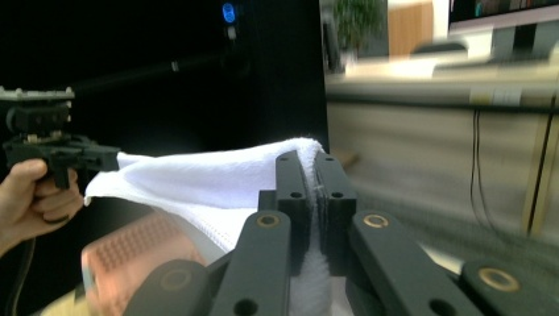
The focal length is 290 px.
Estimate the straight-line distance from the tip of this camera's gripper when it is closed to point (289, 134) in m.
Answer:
1.383

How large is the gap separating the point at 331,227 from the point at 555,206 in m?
1.681

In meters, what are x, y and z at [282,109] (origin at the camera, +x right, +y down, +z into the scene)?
(0.019, -0.238, 1.434)

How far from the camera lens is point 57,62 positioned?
92.0 centimetres

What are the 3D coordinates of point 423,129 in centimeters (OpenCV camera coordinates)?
(75.5, -14.6, 148.9)

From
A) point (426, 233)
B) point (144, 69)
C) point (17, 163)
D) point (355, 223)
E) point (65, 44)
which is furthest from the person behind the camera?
point (426, 233)

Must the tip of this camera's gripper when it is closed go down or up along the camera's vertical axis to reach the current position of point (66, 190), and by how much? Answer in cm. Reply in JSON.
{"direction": "down", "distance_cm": 3.4}

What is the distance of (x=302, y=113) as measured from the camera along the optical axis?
147.7cm

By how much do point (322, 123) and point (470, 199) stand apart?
85.8 centimetres

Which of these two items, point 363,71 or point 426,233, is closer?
point 426,233

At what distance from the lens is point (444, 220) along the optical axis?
1506mm

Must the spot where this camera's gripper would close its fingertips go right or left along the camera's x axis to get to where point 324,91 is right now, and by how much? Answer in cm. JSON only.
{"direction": "right", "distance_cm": 22.8}

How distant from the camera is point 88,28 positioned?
0.956 metres

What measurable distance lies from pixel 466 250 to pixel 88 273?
57.31 inches

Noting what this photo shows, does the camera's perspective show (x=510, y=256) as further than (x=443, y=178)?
No

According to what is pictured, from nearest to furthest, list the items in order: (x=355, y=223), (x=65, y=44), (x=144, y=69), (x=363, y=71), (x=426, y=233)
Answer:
(x=355, y=223), (x=65, y=44), (x=144, y=69), (x=426, y=233), (x=363, y=71)

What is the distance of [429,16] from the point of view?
6.490ft

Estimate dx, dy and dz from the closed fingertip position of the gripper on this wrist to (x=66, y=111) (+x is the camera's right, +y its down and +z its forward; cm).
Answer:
(-28.1, -6.6, 25.2)

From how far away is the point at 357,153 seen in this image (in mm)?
1874

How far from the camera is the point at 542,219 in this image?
49.36 inches

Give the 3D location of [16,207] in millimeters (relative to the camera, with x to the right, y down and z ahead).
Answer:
(-307, 58, 333)

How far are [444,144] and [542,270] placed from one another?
25.08 inches

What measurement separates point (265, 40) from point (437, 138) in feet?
3.224

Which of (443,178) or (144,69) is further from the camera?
(443,178)

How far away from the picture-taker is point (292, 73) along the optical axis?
1388 mm

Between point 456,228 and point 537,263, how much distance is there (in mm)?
321

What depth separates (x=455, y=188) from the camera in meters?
1.502
